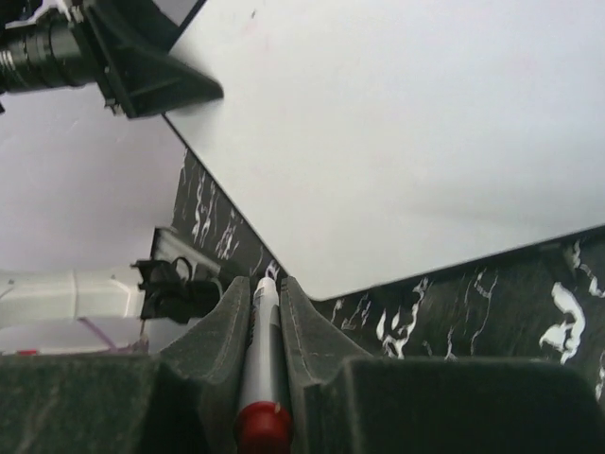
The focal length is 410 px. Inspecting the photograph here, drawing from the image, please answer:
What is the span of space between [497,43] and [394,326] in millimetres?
265

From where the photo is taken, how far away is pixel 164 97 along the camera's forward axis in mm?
349

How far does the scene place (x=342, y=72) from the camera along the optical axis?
1.016 ft

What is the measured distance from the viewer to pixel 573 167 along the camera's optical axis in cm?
26.5

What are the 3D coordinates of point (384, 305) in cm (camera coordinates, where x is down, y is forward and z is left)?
(8.0, 42.7, -8.3)

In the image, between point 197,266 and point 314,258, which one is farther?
point 197,266

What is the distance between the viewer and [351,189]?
37.9cm

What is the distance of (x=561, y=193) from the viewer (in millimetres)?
276

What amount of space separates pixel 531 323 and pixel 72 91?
79.8 centimetres

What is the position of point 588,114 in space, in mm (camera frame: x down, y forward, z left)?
(-64, 248, -164)

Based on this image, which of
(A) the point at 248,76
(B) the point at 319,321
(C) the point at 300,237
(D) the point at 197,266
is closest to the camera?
(B) the point at 319,321

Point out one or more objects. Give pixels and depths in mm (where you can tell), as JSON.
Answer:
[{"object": "marker", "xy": [259, 340]}, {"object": "whiteboard", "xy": [437, 142], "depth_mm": 303}]

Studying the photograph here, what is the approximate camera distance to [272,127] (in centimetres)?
37.7

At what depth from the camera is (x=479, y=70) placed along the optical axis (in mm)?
266

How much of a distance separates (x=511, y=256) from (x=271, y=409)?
0.32 metres

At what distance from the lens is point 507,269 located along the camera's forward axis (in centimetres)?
34.1

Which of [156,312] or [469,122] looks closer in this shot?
[469,122]

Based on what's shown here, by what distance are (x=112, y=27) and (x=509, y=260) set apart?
36.0 cm
